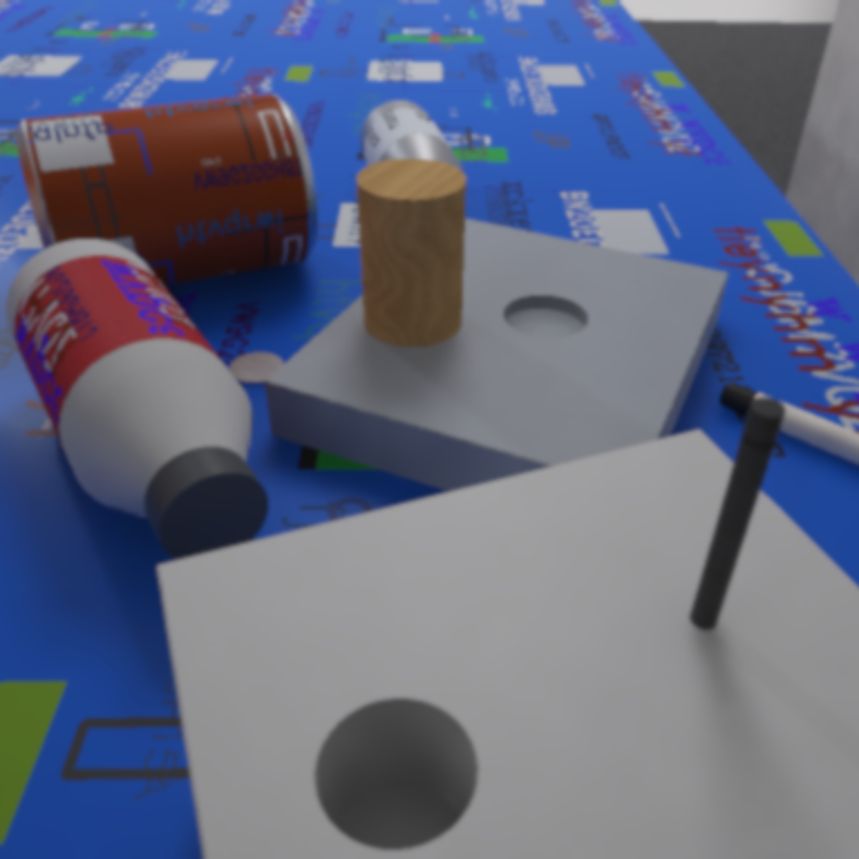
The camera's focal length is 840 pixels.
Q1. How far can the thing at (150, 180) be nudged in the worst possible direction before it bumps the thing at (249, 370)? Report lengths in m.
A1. 0.05

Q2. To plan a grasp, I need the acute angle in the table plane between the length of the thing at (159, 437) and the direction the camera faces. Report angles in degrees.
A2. 32

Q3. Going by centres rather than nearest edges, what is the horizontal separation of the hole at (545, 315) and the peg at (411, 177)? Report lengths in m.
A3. 0.05

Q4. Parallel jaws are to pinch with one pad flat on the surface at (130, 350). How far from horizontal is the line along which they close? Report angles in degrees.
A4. 86

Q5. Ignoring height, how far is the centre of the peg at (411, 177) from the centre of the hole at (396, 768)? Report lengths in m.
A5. 0.21

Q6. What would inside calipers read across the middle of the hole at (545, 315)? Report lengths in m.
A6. 0.03

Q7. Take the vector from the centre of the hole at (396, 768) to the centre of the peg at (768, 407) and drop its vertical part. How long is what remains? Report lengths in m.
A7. 0.06

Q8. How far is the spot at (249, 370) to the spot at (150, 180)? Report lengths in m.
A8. 0.09

